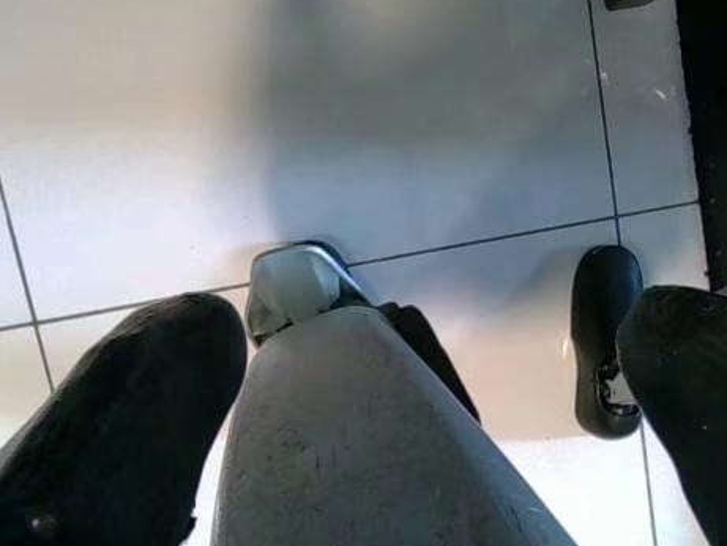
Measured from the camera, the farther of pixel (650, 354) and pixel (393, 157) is pixel (393, 157).
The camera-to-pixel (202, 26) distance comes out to 594mm.
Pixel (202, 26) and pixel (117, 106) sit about 107mm from each other.
